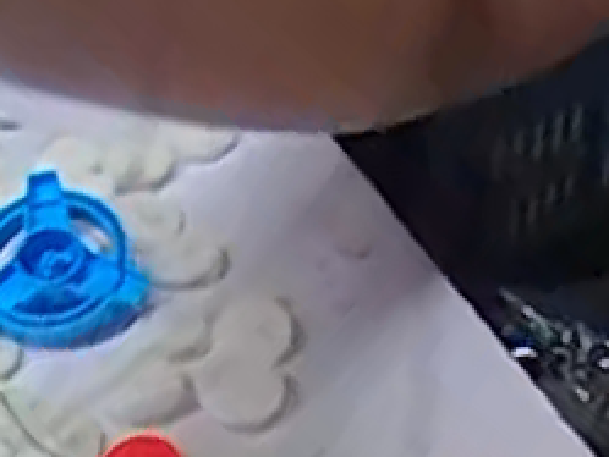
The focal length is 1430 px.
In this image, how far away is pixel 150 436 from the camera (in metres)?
0.385

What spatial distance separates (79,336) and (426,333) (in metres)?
0.100

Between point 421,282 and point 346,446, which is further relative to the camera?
point 421,282

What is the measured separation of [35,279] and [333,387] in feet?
0.311

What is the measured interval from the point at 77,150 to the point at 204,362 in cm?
10.7

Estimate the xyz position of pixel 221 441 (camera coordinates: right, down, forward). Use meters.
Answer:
(-0.022, 0.057, 0.384)

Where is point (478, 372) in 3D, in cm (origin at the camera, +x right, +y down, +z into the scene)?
(4.7, 4.0, 40.2)

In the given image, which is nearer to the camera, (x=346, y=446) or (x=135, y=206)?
(x=346, y=446)

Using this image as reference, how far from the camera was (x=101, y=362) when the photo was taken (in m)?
0.408

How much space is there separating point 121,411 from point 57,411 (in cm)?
1.8

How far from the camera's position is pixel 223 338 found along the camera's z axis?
413 millimetres

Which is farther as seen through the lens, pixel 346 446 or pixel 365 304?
pixel 365 304

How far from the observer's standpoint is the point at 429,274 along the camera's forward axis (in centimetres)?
43.4

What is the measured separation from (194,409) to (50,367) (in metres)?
0.047

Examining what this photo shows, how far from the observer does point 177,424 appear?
1.283 feet

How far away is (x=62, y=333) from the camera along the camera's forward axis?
1.360 ft

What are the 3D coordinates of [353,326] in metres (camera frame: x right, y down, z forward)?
(0.014, 0.029, 0.421)

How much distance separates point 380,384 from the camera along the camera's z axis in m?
0.401

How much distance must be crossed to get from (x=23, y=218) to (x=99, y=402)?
6.7 cm

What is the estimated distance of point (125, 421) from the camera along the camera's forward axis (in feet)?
1.286

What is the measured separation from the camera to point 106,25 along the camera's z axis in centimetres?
30.2
